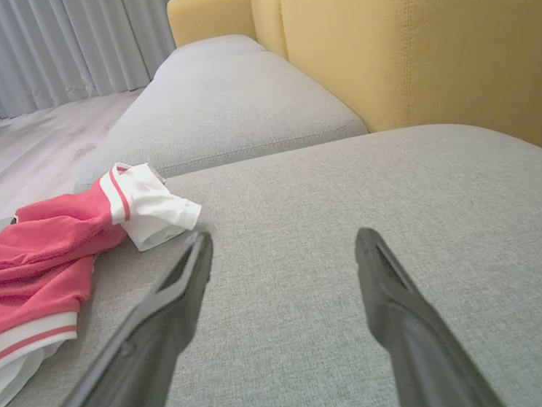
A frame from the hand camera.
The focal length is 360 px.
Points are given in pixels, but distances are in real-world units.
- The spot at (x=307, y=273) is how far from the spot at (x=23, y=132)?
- 311.1 cm.
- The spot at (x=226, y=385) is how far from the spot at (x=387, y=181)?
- 23.6 cm.
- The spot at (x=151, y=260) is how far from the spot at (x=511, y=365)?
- 24.7 cm.
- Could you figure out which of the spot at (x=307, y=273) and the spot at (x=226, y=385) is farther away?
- The spot at (x=307, y=273).
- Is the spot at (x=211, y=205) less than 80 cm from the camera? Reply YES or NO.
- YES.
